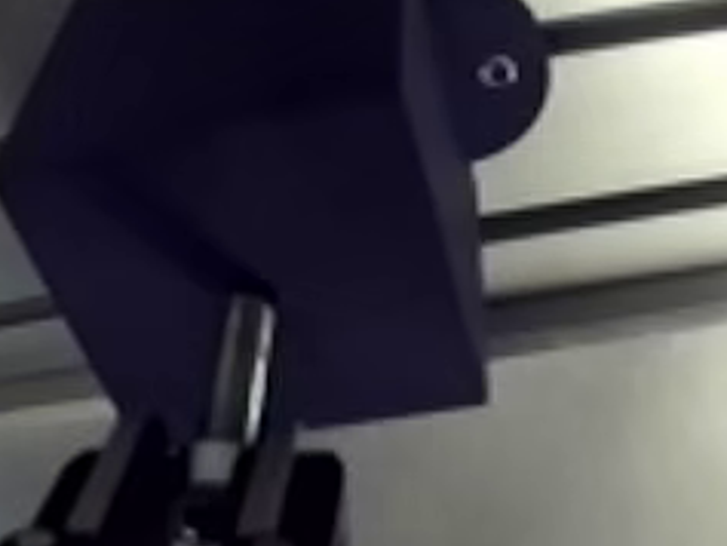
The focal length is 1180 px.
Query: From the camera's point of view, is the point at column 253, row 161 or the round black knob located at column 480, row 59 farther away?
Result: The round black knob located at column 480, row 59.
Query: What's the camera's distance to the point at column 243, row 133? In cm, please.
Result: 19.1 centimetres.
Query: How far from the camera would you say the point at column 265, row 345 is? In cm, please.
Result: 20.0 centimetres.
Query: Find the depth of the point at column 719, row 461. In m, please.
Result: 0.326 metres.
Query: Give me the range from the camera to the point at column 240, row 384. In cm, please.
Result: 19.0 centimetres.
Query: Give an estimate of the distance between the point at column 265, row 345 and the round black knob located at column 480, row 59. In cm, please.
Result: 8.4 centimetres.
